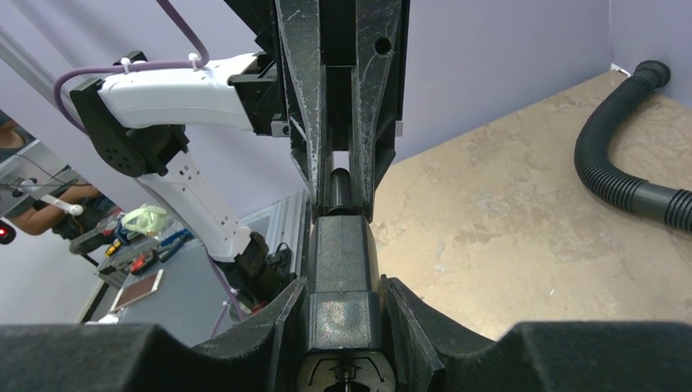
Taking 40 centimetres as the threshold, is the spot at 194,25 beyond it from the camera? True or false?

true

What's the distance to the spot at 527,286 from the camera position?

47.9 centimetres

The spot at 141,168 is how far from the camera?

43.3 centimetres

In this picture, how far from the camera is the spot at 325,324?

9.4 centimetres

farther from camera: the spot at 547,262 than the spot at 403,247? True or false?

false

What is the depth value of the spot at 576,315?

42.6 centimetres

